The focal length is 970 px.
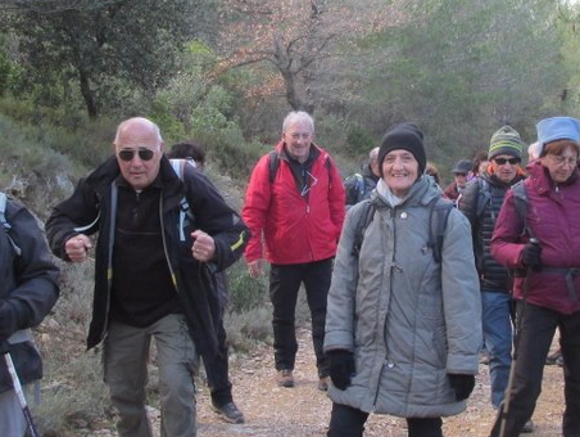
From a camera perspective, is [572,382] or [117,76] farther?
[117,76]

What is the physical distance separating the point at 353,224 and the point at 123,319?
1.24 m

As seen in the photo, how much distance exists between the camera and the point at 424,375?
14.0 ft

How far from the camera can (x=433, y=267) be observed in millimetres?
4332

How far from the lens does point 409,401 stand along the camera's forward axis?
167 inches

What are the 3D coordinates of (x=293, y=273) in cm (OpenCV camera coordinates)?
(3, 40, 714)

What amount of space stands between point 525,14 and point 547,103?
492cm

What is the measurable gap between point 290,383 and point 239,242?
123 inches

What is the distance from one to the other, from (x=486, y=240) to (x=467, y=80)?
75.1ft

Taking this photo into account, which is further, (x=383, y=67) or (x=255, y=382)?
(x=383, y=67)

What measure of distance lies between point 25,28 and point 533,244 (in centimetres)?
1108

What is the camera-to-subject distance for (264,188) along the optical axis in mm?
7029

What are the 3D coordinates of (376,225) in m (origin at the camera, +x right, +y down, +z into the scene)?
(0.40, 0.03, 4.45)

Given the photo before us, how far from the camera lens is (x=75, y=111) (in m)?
15.4

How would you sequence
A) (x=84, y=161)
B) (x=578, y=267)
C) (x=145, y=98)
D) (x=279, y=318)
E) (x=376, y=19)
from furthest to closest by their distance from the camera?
(x=376, y=19) → (x=145, y=98) → (x=84, y=161) → (x=279, y=318) → (x=578, y=267)

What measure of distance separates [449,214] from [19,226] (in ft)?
5.99

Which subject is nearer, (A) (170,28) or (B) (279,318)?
(B) (279,318)

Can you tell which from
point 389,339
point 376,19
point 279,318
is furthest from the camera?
point 376,19

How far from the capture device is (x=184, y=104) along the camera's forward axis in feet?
67.1

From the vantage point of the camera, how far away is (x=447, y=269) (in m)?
4.29

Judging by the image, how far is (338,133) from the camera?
26856 mm

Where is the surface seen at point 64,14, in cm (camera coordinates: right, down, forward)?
(-320, -293, 1441)

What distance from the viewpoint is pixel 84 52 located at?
48.4ft
